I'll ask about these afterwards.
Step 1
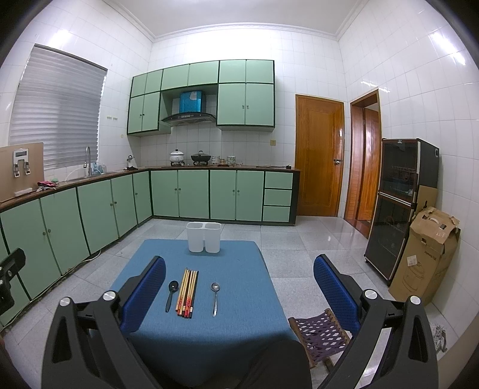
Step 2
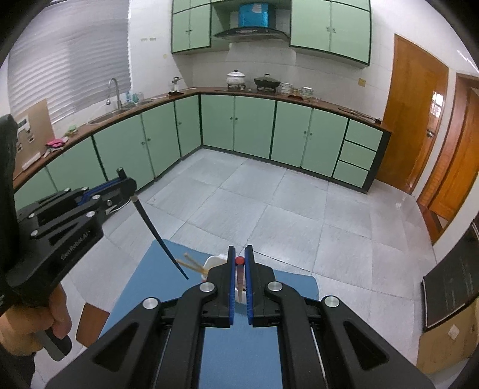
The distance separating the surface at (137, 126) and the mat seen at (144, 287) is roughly 54.3 inches.
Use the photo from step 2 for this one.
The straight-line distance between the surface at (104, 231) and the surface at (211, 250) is 37.4 inches.
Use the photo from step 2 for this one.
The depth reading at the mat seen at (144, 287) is 18.8 inches.
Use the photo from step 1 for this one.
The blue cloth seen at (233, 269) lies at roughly 27.0 inches from the camera.
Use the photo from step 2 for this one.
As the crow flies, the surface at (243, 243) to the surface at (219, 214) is 13.1 inches.
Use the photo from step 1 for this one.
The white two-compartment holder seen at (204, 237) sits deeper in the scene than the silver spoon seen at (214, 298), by 10.3 inches.
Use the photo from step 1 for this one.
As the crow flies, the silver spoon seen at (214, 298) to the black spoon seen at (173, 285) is 5.8 inches.
